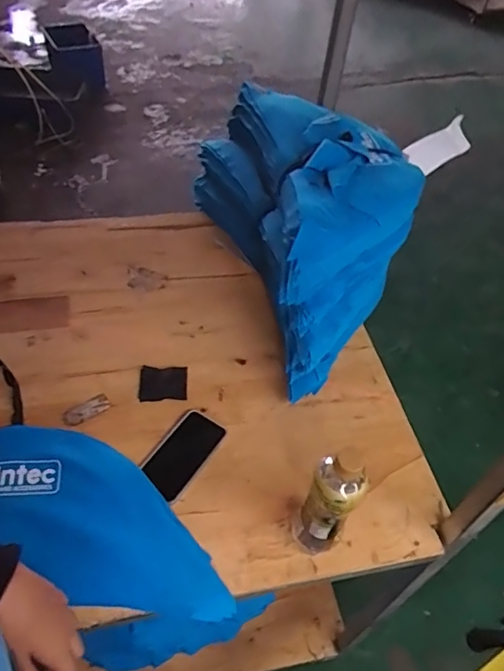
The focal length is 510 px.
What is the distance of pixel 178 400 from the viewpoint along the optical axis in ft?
2.710

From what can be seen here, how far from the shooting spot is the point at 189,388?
0.841 meters

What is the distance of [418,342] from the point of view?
2.041m

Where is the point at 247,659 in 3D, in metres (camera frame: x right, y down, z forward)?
(-0.011, 0.740, 1.175)

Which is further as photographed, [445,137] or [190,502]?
[445,137]

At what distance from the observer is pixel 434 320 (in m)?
2.109

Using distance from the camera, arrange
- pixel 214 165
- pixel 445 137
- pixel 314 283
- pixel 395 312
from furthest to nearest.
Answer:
pixel 395 312 → pixel 214 165 → pixel 445 137 → pixel 314 283

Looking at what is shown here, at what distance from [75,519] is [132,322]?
363mm

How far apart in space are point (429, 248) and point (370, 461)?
172.8 centimetres

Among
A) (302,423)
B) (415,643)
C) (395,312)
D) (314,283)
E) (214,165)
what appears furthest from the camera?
(395,312)

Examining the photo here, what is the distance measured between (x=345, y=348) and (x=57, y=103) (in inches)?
91.85

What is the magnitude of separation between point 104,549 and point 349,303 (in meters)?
0.481

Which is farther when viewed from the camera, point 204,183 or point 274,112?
point 204,183

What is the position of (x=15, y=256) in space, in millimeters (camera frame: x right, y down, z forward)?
(-461, -154, 1003)

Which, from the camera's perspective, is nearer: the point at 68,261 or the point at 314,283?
the point at 314,283

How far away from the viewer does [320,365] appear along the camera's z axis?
0.786 metres

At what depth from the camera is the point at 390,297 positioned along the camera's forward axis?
83.58 inches

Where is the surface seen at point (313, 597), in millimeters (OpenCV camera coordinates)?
(152, 648, 1272)

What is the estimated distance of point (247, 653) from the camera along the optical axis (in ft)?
3.863

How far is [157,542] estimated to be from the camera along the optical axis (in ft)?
2.236

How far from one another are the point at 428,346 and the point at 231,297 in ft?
4.190

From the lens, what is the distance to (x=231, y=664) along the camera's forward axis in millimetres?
1169

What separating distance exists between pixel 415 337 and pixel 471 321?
26.9 centimetres
